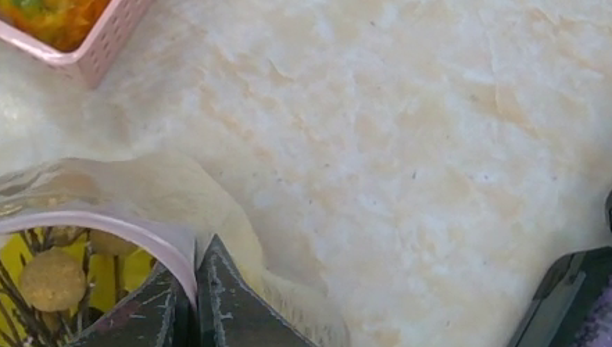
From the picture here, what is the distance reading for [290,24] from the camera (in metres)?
0.495

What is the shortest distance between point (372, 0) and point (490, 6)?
10.0 cm

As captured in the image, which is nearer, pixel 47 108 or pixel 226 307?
pixel 226 307

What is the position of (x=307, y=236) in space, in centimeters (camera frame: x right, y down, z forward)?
(0.0, 4.7, 45.5)

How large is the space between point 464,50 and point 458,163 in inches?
3.81

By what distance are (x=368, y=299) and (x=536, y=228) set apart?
5.64 inches

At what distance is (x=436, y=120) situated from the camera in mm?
496

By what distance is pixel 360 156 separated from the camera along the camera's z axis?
0.478 meters

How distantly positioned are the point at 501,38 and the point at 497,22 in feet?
0.046

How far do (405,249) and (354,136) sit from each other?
3.70 inches

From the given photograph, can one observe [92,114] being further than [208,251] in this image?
Yes

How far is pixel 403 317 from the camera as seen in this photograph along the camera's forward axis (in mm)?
454

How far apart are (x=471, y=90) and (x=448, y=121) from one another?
34 mm

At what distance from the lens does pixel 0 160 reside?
1.399ft

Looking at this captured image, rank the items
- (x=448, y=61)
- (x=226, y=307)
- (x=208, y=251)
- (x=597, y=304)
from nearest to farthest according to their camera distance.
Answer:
(x=226, y=307) < (x=208, y=251) < (x=597, y=304) < (x=448, y=61)

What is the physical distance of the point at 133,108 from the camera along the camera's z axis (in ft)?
1.490

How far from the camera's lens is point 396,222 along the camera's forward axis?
47.0cm

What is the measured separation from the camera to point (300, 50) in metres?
0.490

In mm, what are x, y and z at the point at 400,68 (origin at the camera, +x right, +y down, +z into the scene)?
(74, -85, 502)

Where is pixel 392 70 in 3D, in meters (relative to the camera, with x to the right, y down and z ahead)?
(0.067, -0.084, 0.500)

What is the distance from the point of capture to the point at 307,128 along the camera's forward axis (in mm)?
475

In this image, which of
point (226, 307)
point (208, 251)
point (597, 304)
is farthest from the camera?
point (597, 304)

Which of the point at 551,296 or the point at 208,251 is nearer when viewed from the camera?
the point at 208,251
